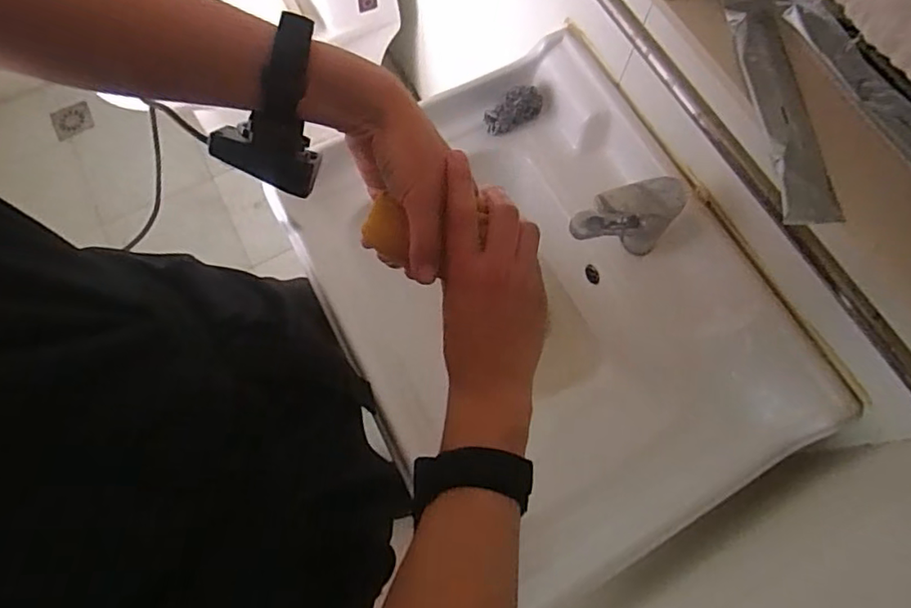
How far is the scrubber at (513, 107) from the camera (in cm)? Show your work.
Edges: (484, 124), (543, 94)
Real size ≈ 9.2 cm
Size in the image = √((543 − 484)² + (124 − 94)²) = 66 px
Focal length ≈ 590 px
Depth = focal length × real size / size in the image = 590 × 9.2 / 66 = 82.2 cm
